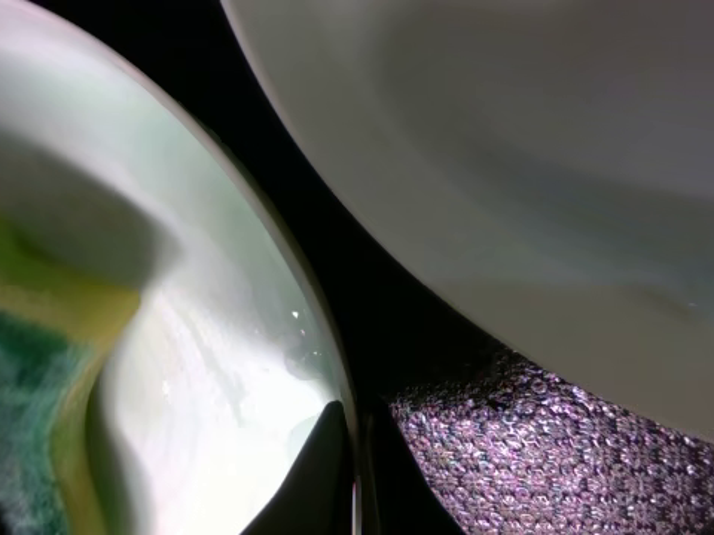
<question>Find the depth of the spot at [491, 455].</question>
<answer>Approximately 10.2 cm</answer>
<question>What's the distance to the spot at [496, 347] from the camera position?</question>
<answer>Approximately 9.5 cm</answer>
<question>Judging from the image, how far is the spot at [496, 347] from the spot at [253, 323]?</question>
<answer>Approximately 5.0 cm</answer>
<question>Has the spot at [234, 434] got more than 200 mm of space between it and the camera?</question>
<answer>Nope</answer>
